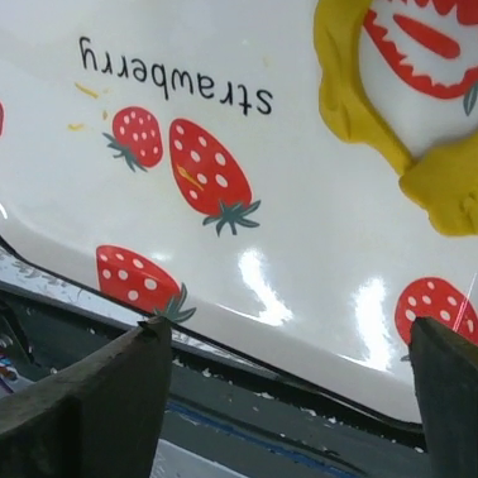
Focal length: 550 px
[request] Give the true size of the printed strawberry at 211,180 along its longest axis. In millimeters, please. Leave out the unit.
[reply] 62
